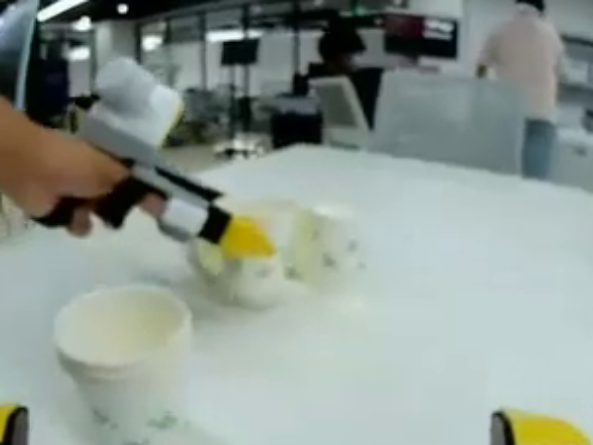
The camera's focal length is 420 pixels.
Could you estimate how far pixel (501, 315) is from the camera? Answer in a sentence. Looking through the camera, pixel (501, 315) is about 38 cm away.
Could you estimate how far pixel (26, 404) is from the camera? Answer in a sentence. Looking through the camera, pixel (26, 404) is about 24 cm away.
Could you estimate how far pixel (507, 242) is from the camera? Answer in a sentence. Looking through the camera, pixel (507, 242) is about 58 cm away.
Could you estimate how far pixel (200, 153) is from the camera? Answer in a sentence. Looking through the camera, pixel (200, 153) is about 520 cm away.
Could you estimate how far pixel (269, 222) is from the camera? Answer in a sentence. Looking through the camera, pixel (269, 222) is about 35 cm away.
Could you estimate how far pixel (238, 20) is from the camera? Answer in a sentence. Looking through the camera, pixel (238, 20) is about 557 cm away.
